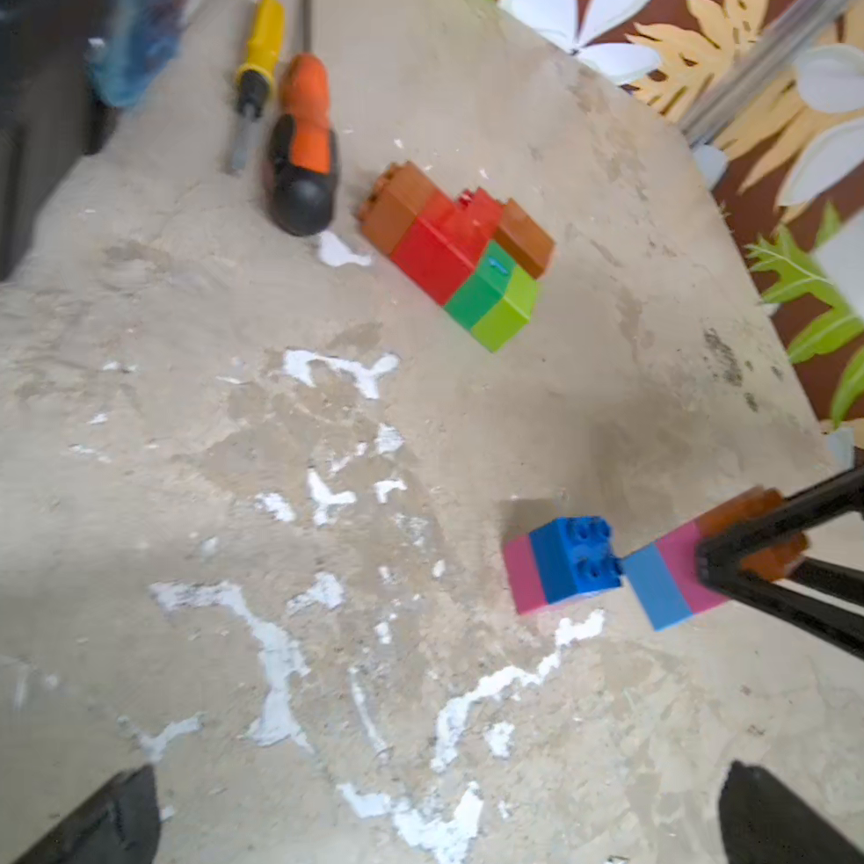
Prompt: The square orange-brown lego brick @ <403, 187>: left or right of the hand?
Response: left

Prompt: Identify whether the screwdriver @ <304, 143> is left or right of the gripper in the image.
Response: left

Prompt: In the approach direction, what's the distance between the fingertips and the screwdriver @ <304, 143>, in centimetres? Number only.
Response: 23.3

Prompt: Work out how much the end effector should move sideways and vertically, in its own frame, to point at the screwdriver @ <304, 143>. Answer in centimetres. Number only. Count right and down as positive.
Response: (-6.3, -9.0)

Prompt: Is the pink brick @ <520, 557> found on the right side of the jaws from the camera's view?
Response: yes

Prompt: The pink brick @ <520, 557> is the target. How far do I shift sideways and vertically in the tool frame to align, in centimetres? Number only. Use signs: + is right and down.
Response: (3.4, 6.9)

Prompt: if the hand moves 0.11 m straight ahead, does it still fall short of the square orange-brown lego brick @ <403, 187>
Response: yes

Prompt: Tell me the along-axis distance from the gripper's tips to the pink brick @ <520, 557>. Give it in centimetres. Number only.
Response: 16.4

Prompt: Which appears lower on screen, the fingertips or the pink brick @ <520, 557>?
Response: the fingertips

